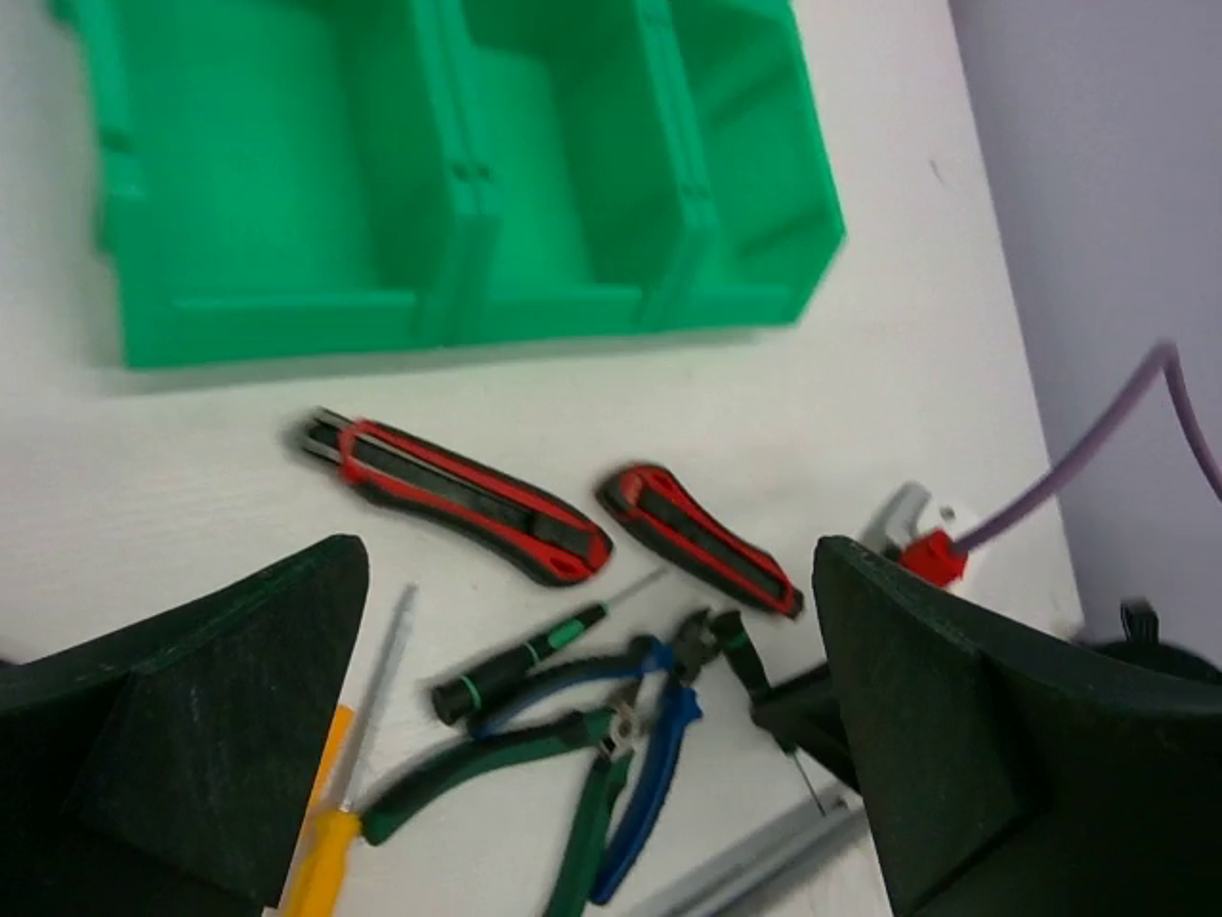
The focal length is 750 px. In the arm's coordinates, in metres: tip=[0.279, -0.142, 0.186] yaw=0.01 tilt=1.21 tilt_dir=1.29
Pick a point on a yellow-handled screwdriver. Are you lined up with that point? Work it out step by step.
Yellow-handled screwdriver: pixel (319, 874)
Spot straight below the gripper: (321, 596)
Offset right in the picture ≈ 0.005 m
Offset up in the picture ≈ -0.102 m
Picture right, in the arm's axes = (cos(yaw), sin(yaw)) = (cos(0.01), sin(0.01)) = (1.000, 0.010)
Picture up, in the arm's axes = (-sin(yaw), cos(yaw)) = (-0.010, 1.000)
Move = offset right × picture right + offset up × picture up = 0.005 × (1.000, 0.010) + (-0.102) × (-0.010, 1.000) = (0.006, -0.102) m
Goal = tip + move = (0.279, -0.142) + (0.006, -0.102) = (0.285, -0.244) m
Distance to move = √(0.006² + (-0.102)²) = 0.102 m
Lined up (within 0.02 m)? 0.102 ≥ 0.02, so no
